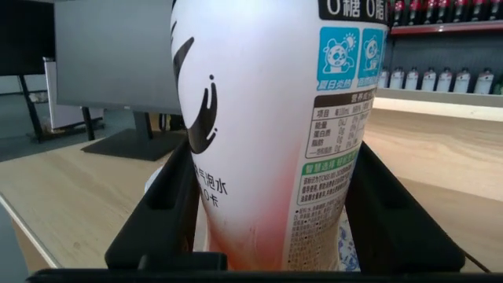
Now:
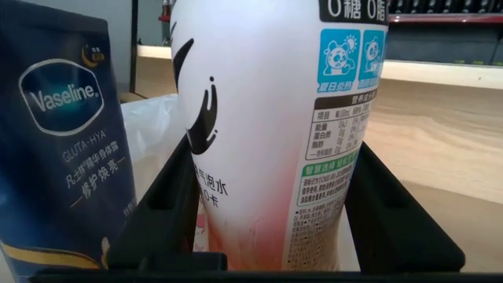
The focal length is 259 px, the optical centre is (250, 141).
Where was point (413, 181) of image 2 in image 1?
[436, 185]
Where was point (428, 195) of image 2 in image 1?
[449, 196]
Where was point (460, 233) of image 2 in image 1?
[479, 227]
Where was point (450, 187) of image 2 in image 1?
[469, 190]
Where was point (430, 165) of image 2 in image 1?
[451, 172]
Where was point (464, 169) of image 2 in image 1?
[479, 176]
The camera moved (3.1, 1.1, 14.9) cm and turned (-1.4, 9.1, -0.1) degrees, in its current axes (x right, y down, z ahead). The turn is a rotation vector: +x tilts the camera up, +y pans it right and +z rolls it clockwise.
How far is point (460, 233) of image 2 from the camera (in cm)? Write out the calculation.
Same point in image 1: (479, 227)
Lens distortion: small
Without the rotation = (479, 227) rotated by (1.4, -9.1, 0.1) degrees = (413, 211)
Parallax in x = 413 - 460 = -47 px
Pixels from centre = 413 - 250 = 163 px
Depth = (focal length * move right - pixels from centre * move ahead) / parallax = (259 * 3.1 - 163 * 14.9) / (-47) = (802.9 - 2428.7) / (-47) = -1625.8 / (-47) = 34.6 cm
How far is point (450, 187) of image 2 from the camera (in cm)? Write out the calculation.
Same point in image 1: (469, 190)
Lens distortion: small
Without the rotation = (469, 190) rotated by (1.4, -9.1, 0.1) degrees = (406, 179)
Parallax in x = 406 - 450 = -44 px
Pixels from centre = 406 - 250 = 156 px
Depth = (focal length * move right - pixels from centre * move ahead) / parallax = (259 * 3.1 - 156 * 14.9) / (-44) = (802.9 - 2324.4) / (-44) = -1521.5 / (-44) = 34.6 cm
